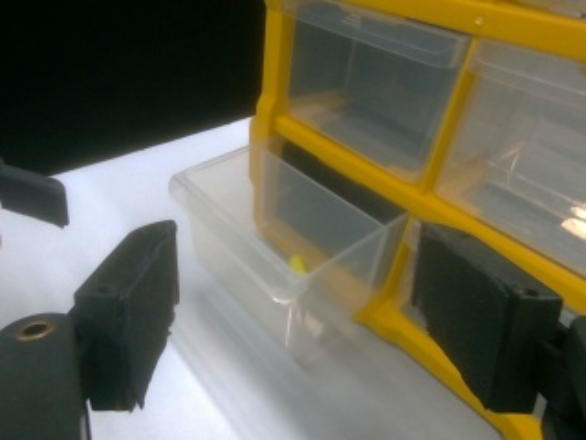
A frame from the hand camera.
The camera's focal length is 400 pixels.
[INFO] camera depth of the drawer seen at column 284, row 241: 31.8 centimeters
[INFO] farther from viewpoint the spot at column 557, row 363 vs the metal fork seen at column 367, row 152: not in the image
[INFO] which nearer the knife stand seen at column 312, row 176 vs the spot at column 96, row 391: not in frame
